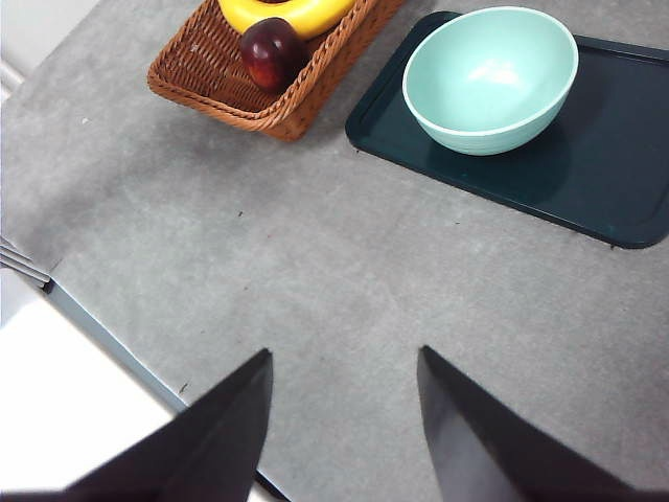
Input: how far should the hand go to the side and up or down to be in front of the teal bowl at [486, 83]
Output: 119mm right and 59mm up.
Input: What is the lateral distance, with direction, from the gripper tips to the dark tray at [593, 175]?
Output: 177mm right.
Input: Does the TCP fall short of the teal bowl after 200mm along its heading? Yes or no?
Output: Yes.
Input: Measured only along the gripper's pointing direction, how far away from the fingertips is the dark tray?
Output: 227mm.
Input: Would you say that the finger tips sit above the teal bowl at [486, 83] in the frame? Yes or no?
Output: No.
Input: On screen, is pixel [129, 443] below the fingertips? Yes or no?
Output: Yes.
